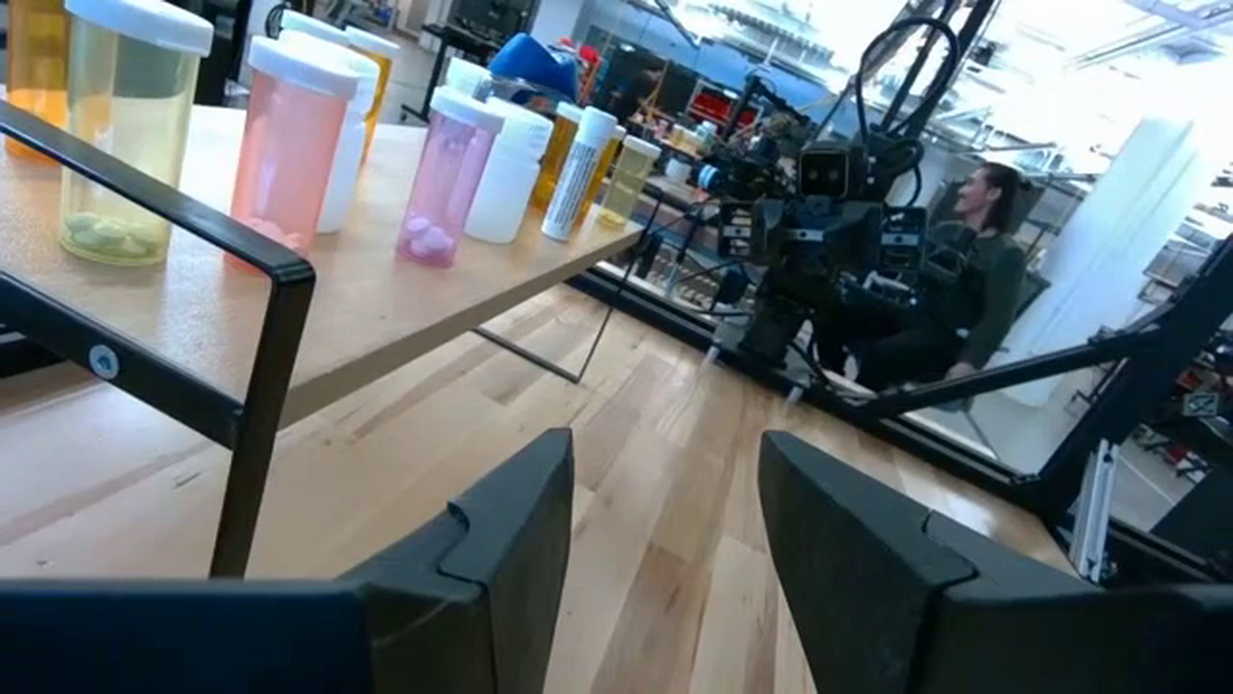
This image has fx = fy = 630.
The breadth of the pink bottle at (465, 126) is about 0.020 m.
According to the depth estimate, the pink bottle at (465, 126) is 0.215 m from the camera.
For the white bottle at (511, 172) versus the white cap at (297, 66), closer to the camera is the white cap.
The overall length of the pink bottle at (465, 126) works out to 0.062 m.
